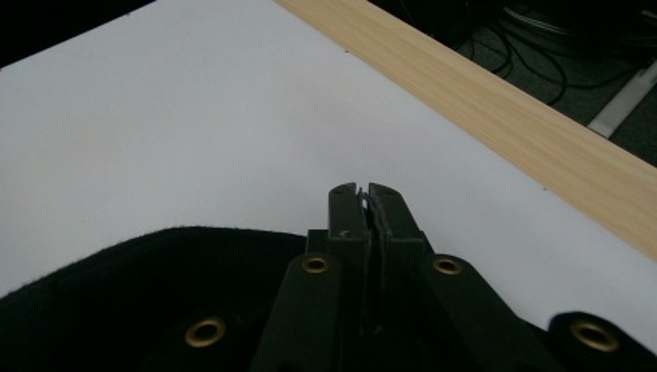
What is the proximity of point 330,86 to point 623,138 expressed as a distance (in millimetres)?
1238

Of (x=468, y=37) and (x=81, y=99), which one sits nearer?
(x=81, y=99)

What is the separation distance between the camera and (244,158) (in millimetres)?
251

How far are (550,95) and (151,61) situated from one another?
1320 mm

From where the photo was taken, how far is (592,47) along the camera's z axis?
4.154 ft

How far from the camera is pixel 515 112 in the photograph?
0.966 feet

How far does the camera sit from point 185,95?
288 millimetres

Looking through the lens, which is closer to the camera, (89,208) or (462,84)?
(89,208)

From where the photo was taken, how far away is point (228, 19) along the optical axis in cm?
34.1

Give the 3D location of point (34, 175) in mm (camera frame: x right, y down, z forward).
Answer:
(-219, -7, 250)

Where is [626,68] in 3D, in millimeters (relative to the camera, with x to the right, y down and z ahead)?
(1091, -427, 1223)

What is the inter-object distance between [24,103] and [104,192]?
13.8cm

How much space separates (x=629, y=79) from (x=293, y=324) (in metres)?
1.631

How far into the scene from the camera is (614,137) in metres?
1.080

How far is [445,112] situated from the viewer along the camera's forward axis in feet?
0.976

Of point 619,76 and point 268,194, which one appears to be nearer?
point 268,194

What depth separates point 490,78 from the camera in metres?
0.317

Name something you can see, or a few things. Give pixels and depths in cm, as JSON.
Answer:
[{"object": "wooden strip", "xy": [496, 117], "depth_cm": 29.3}]
